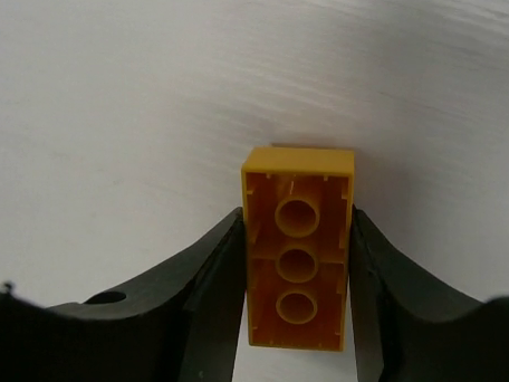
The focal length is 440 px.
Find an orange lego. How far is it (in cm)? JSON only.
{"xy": [297, 188], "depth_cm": 12.4}
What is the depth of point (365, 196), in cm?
15.0
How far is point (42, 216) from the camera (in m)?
0.177
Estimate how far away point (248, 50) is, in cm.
13.9
